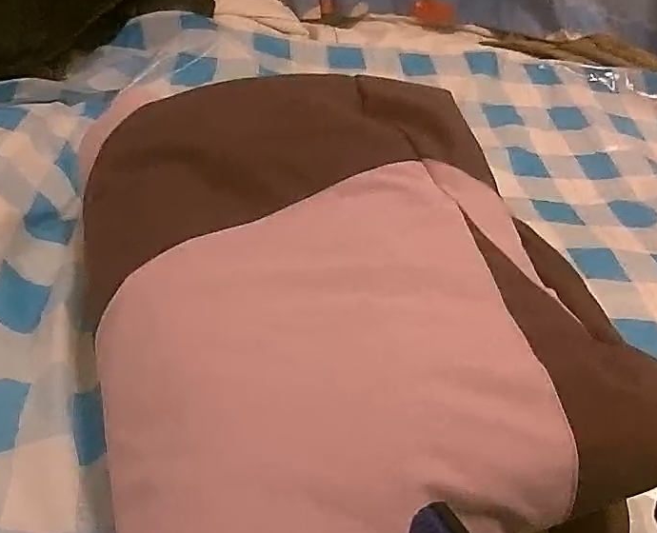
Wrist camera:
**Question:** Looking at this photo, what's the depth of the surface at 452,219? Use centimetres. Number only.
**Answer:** 28.5

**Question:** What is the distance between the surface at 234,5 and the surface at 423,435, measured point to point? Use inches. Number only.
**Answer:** 33.2

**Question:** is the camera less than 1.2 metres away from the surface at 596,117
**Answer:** yep

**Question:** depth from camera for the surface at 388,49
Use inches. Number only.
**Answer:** 34.5

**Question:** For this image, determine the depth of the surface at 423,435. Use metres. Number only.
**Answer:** 0.196

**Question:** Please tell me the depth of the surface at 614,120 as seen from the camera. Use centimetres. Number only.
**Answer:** 81.5

